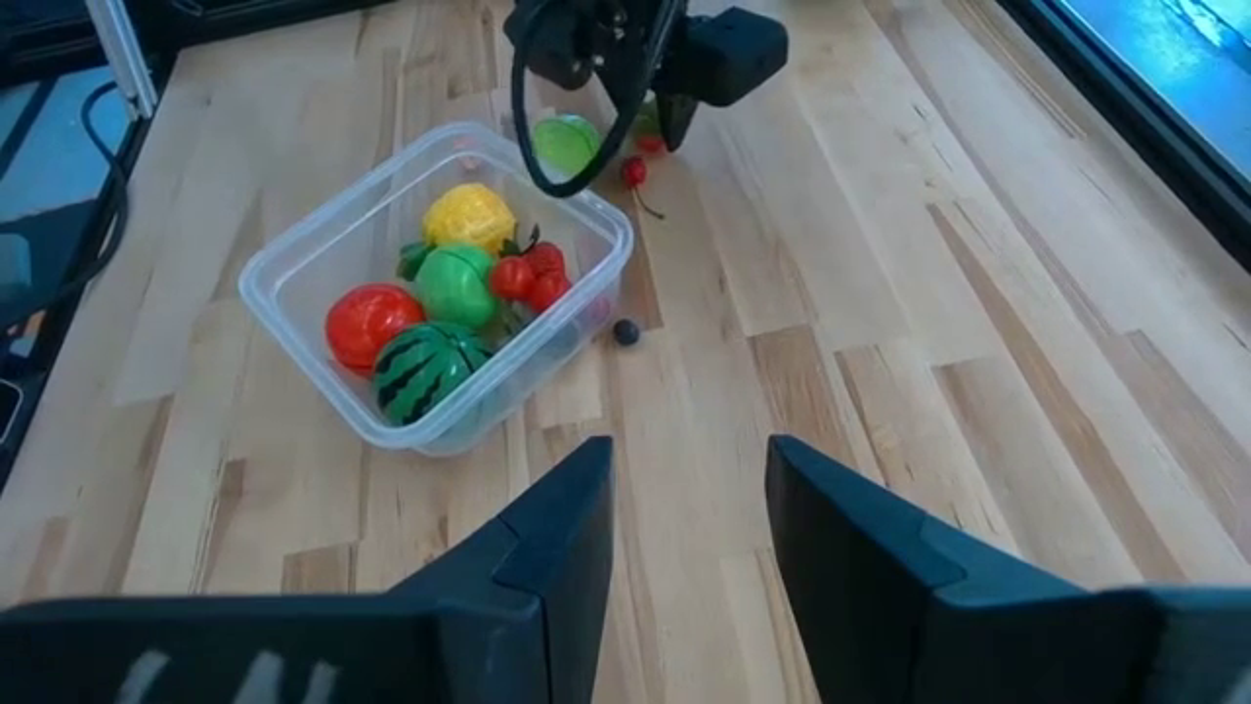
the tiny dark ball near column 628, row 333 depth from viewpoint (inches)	14.9
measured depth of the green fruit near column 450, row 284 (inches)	13.9
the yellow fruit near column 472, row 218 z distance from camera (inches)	15.5
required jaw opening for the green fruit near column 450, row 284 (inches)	1.7
